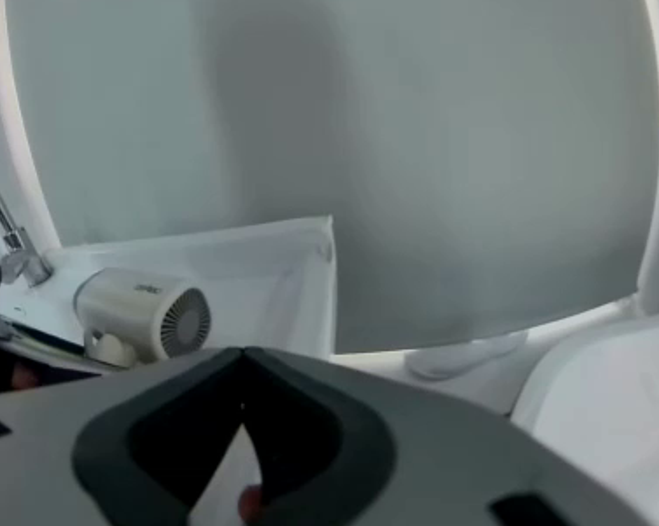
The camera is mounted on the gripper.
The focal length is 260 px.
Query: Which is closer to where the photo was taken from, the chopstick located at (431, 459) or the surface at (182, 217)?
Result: Not in the image
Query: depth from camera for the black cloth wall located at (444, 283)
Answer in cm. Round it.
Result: No black cloth wall visible
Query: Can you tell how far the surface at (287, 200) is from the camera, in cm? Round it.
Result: 42
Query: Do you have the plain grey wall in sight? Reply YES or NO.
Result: YES
